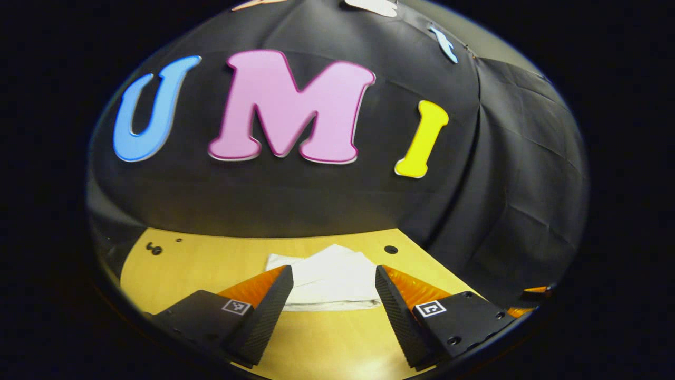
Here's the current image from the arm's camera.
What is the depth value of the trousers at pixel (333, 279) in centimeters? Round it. 44
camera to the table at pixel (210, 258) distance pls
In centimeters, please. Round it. 41
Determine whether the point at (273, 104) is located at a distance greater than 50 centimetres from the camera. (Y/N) N
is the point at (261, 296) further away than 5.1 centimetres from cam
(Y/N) Y
